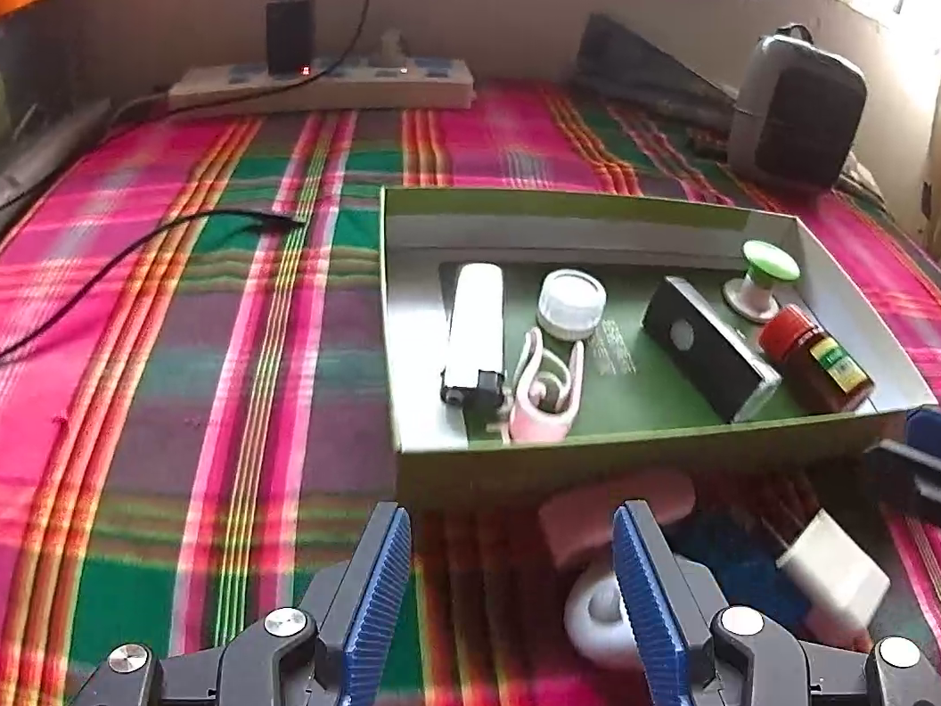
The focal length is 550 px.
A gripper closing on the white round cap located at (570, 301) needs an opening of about three centimetres.
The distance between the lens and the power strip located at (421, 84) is thirty-nine centimetres.
